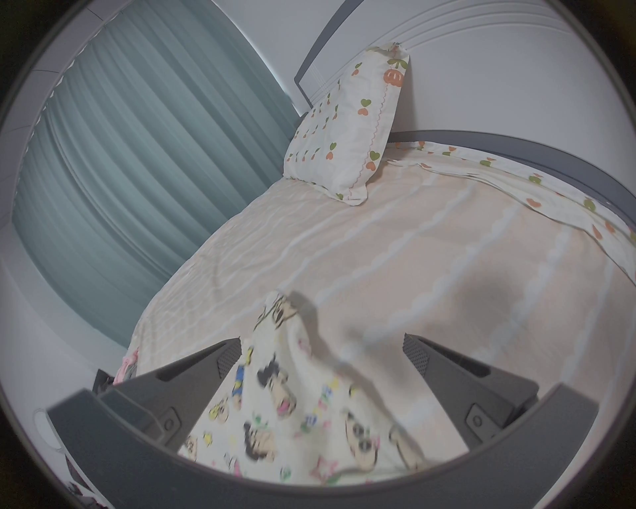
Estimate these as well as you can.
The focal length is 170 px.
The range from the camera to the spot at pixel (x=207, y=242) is 87.7 cm.
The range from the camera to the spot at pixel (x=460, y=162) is 25.2 cm.
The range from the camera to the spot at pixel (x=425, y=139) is 36.7 cm.
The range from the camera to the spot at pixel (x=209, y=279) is 49.8 cm.
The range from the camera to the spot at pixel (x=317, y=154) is 43.2 cm.
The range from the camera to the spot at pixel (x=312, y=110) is 66.2 cm.
